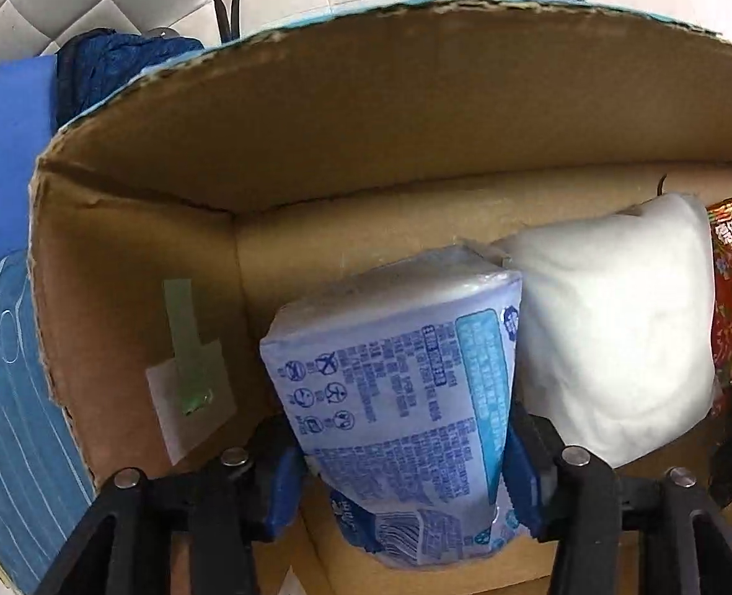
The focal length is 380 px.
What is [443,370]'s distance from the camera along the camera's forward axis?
0.253ft

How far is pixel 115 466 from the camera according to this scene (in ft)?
0.255

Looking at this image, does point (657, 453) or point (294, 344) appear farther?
point (657, 453)

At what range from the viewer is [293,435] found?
91 millimetres

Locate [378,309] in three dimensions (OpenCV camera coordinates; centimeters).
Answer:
(0.2, 0.2, 7.6)

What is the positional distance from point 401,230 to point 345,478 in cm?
9.4

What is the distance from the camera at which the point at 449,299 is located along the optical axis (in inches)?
2.91

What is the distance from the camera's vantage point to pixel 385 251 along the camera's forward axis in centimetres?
14.8

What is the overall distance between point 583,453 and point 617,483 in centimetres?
1.3

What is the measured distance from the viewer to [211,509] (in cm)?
6.2

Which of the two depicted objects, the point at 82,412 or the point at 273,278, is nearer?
the point at 82,412

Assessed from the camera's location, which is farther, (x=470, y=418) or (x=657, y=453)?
(x=657, y=453)

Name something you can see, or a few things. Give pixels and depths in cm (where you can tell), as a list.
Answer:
- white pillow (609, 319)
- blue tissue pack (399, 387): 7.9 cm
- cardboard box (138, 246)

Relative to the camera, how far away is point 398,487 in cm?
8.8

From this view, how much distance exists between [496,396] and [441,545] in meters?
0.054

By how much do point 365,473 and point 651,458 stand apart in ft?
0.526

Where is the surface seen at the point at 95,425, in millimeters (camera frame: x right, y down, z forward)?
(-69, 32, 75)

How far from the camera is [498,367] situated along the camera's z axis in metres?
0.078
